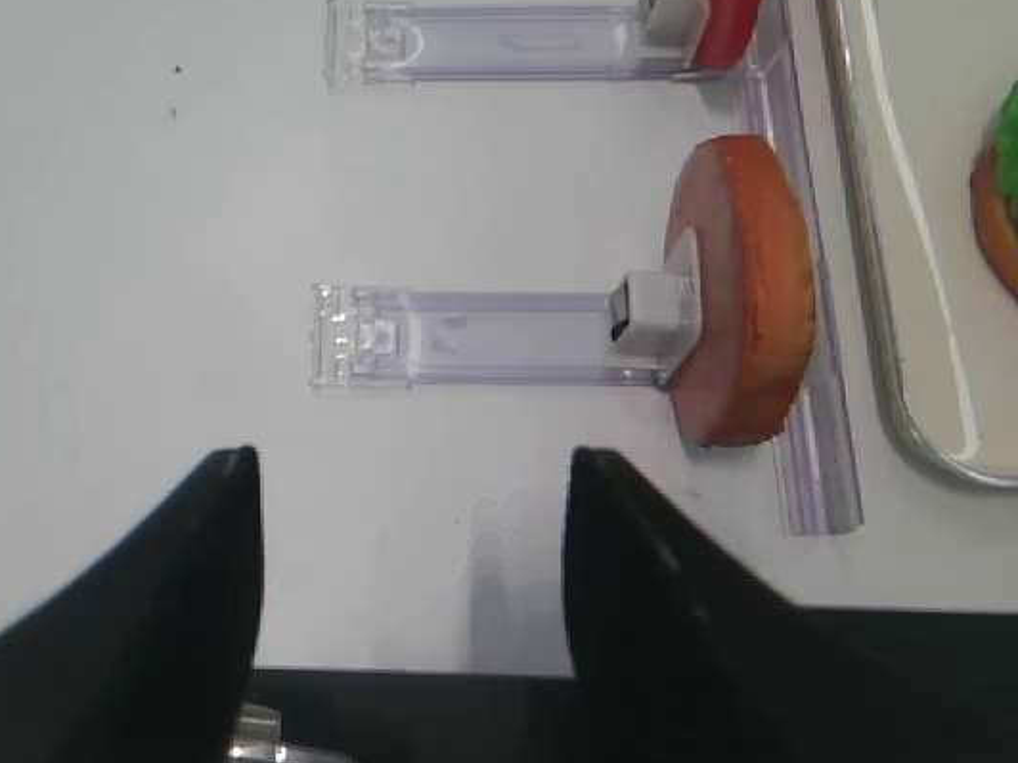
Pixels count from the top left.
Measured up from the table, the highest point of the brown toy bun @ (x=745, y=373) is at 10 cm.
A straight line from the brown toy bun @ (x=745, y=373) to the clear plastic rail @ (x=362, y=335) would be 14 cm long.
